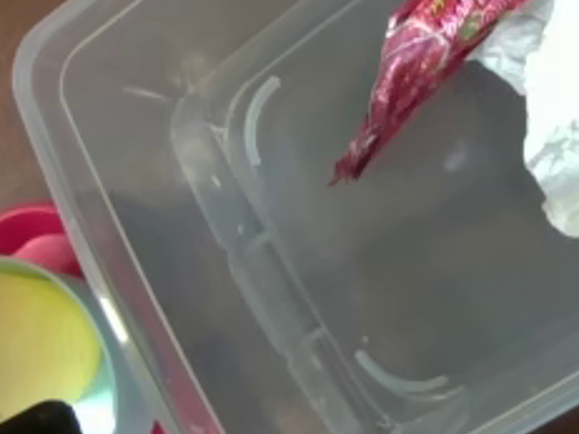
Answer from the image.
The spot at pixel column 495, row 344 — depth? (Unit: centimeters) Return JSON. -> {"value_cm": 31.3}
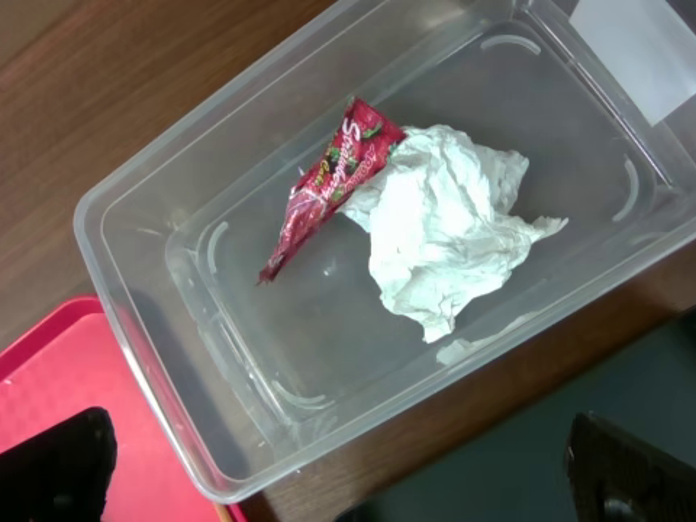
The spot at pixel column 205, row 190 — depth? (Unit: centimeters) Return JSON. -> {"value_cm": 32.6}
